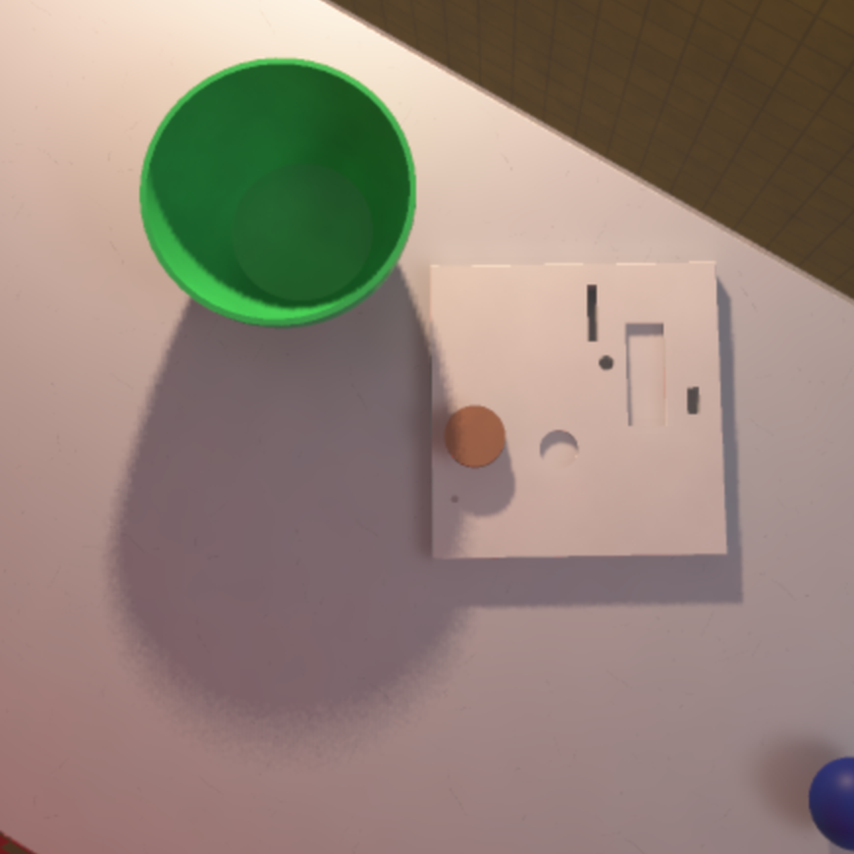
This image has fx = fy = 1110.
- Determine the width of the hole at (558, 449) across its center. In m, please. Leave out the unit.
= 0.026
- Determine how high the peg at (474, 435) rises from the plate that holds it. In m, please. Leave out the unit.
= 0.014
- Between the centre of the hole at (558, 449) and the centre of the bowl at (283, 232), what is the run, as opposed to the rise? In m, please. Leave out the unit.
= 0.230
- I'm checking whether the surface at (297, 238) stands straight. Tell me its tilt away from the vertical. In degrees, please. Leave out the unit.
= 90
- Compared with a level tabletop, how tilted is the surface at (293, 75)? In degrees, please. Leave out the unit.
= 82
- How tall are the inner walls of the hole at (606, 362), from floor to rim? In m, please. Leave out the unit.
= 0.012
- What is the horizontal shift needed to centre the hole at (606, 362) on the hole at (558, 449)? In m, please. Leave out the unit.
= 0.066
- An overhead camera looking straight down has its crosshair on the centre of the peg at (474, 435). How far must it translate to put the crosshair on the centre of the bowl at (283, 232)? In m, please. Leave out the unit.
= 0.186
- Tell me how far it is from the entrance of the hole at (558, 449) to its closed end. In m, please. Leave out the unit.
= 0.004
